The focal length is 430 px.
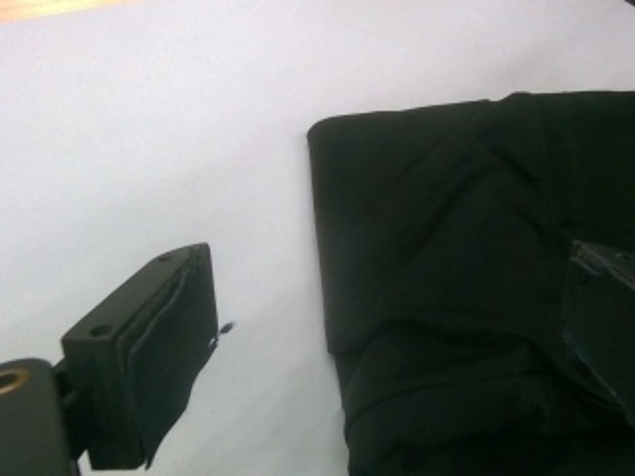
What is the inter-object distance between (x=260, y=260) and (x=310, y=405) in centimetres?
6.4

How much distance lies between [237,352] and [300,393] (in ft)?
0.094

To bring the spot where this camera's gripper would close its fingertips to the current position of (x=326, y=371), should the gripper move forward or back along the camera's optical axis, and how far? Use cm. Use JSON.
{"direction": "forward", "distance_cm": 5.3}

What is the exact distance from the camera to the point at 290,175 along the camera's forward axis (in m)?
0.219

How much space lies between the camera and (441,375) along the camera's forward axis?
15.7 cm

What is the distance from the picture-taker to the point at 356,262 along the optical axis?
189 millimetres

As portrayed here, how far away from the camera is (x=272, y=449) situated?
0.148 meters

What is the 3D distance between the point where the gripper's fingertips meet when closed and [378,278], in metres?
0.073

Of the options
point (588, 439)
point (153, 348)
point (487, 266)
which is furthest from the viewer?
point (487, 266)

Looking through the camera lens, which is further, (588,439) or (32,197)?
(32,197)

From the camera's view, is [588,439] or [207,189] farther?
[207,189]

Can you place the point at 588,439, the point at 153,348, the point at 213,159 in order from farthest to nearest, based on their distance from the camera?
the point at 213,159, the point at 588,439, the point at 153,348

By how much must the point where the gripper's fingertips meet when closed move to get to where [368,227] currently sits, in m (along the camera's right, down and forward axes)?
(0.007, -0.013, 0.087)

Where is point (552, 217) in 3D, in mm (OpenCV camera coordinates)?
(116, -10, 204)

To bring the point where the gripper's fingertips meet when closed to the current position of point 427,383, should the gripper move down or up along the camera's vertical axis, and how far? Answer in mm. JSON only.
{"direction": "down", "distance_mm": 45}

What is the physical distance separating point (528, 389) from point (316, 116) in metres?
0.176

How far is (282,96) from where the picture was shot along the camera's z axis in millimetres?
254

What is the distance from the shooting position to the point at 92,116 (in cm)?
22.4

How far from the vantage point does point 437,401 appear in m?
0.146

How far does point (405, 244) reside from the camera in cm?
19.4

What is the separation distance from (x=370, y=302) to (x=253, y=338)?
4.9 centimetres

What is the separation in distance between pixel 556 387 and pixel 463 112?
0.151 meters

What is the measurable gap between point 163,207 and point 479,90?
21.8 centimetres

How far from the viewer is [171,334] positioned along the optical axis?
7.8 cm

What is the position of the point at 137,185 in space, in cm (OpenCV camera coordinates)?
(-8.2, -2.4, 20.4)

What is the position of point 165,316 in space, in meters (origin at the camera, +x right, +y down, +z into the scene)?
(-0.026, 0.013, 0.076)

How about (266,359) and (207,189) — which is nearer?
(266,359)
